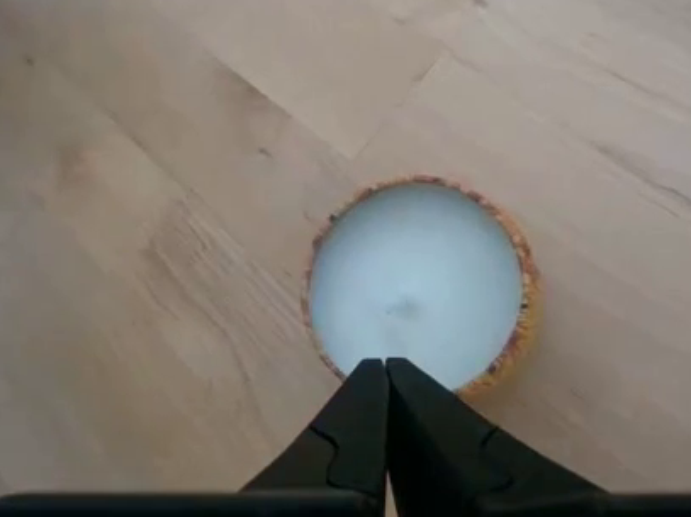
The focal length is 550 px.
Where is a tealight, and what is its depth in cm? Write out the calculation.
Position in the image: (420, 305)
Endpoints: (307, 266), (537, 298)
Span in pixels = √((537 - 307)² + (298 - 266)²) = 232 px
Physical span ≈ 5.9 cm
Depth = focal length × physical span / span in pixels = 550 × 5.9 / 232 = 14.0 cm
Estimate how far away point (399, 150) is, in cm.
18.1
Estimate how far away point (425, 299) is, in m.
0.140
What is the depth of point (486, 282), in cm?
13.4
